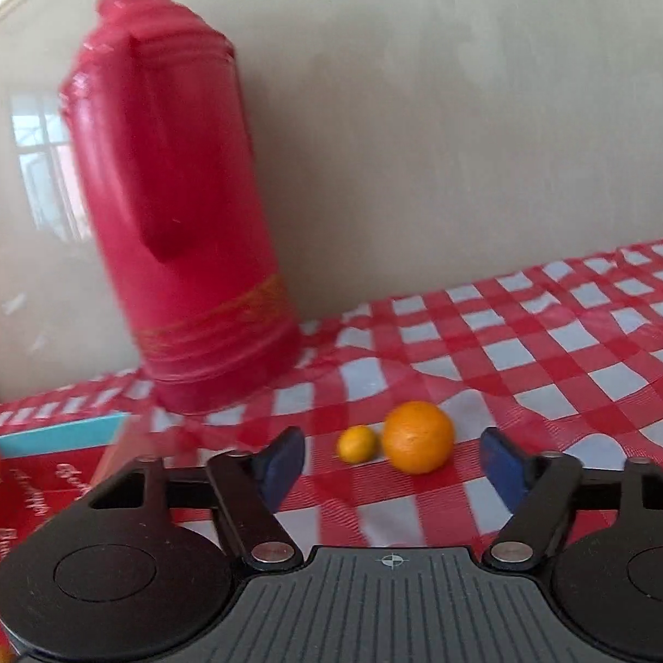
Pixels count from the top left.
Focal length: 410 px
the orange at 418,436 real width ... 3.7 centimeters
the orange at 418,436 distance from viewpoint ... 19.5 centimeters
